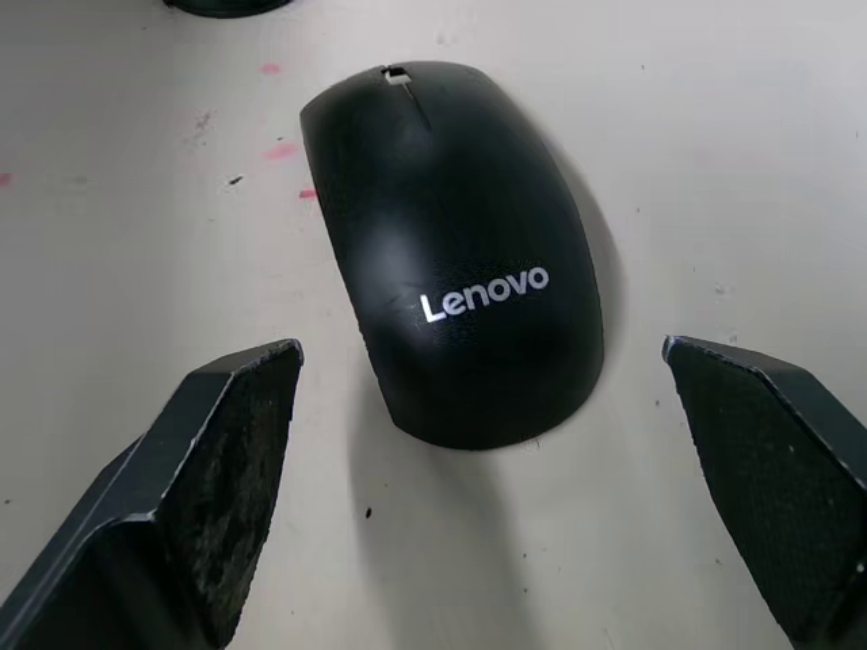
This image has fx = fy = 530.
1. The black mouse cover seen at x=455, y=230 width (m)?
Around 0.051m.
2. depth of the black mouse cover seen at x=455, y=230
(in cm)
Around 10.6cm.
